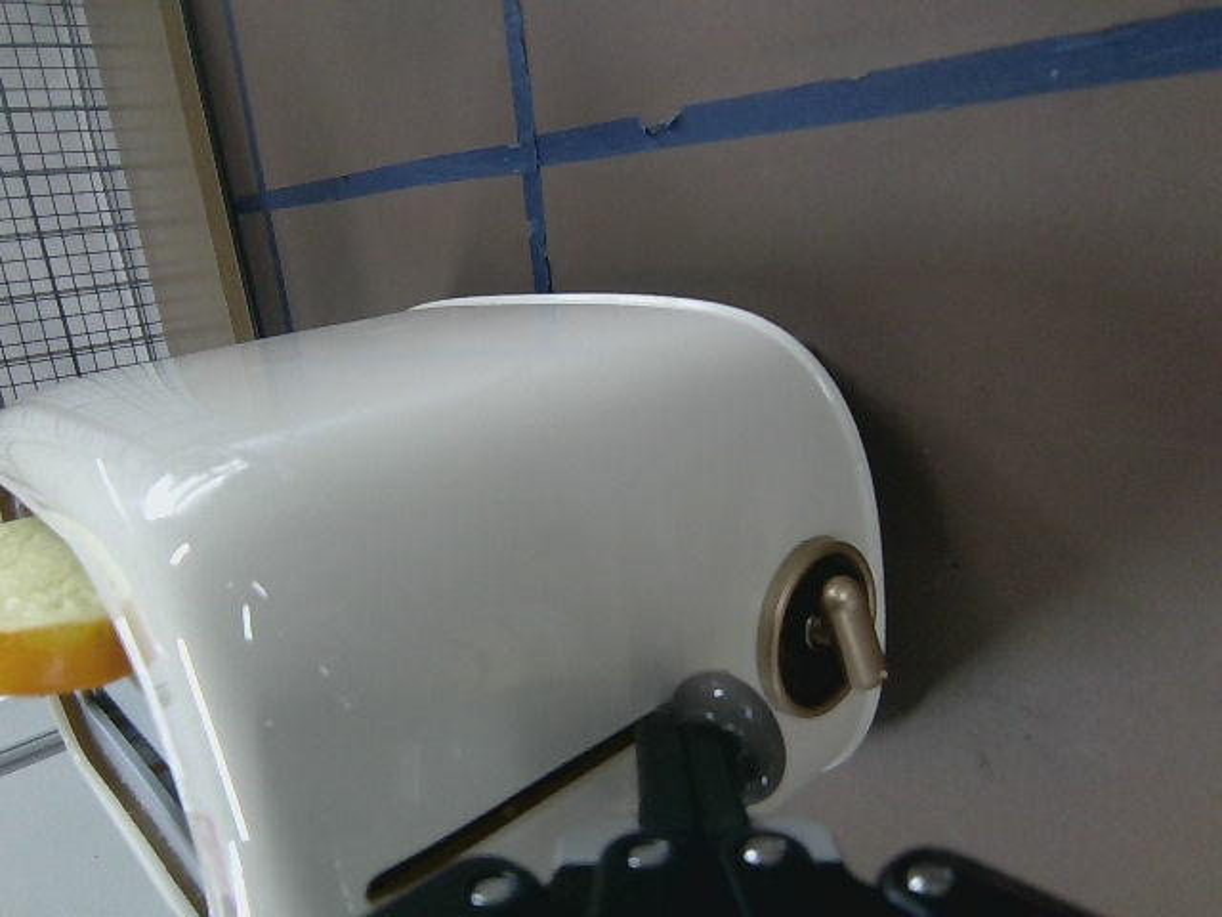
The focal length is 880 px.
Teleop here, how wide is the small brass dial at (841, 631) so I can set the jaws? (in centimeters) About 2.6 centimeters
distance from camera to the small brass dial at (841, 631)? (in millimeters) About 189 millimeters
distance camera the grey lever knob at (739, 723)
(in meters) About 0.162 meters
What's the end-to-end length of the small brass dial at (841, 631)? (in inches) About 1.5 inches
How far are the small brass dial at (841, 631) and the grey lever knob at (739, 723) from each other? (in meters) About 0.038 meters
